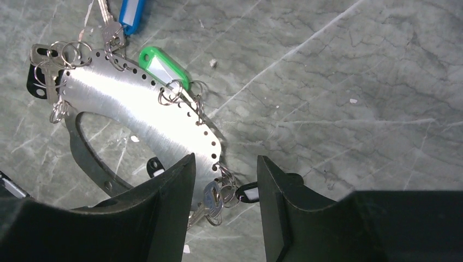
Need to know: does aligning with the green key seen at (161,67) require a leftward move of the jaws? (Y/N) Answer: Y
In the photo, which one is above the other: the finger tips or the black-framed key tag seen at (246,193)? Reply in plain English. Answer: The finger tips appear above the black-framed key tag seen at (246,193) in the photo.
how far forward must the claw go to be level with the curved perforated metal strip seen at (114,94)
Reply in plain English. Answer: The curved perforated metal strip seen at (114,94) is 6.7cm ahead.
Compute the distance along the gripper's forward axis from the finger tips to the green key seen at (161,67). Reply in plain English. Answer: Around 7.1cm to go.
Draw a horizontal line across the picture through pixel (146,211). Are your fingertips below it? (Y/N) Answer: N.
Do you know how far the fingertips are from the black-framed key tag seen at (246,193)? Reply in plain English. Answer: About 4.0cm from the black-framed key tag seen at (246,193).
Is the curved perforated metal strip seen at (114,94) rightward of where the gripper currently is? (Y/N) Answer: N
